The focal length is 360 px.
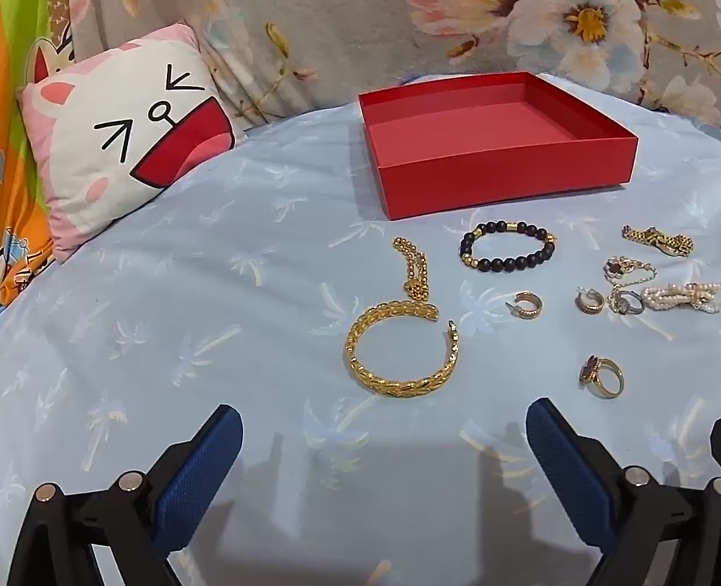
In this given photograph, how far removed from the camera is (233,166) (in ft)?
1.435

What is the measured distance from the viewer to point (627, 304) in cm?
17.1

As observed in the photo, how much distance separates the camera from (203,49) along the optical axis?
52.8 cm

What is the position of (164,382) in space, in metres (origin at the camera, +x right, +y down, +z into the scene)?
(-0.120, 0.054, 0.188)

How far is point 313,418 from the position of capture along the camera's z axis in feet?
0.518

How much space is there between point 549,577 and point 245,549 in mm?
119

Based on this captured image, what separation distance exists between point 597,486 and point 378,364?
0.126 meters

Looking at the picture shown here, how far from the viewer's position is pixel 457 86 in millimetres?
411

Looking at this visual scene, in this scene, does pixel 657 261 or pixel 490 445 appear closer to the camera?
pixel 490 445

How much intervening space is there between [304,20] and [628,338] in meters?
0.585

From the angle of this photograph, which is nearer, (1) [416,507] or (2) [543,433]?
(2) [543,433]

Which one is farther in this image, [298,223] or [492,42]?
[492,42]

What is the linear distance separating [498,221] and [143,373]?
0.271 meters

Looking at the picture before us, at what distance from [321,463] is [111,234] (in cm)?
45.5

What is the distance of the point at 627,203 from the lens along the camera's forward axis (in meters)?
0.250

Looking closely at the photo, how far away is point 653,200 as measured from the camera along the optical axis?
9.70 inches

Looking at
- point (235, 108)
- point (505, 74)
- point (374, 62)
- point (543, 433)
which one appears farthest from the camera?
point (235, 108)

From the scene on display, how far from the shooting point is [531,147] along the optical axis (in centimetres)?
23.7

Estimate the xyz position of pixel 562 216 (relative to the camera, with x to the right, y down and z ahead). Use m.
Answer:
(0.163, -0.063, 0.250)

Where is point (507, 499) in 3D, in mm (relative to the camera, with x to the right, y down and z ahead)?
(56, 80, 112)

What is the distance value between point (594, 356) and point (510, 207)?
15.9 cm

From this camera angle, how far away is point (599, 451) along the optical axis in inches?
2.77

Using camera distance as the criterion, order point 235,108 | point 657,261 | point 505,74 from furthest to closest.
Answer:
point 235,108 > point 505,74 > point 657,261
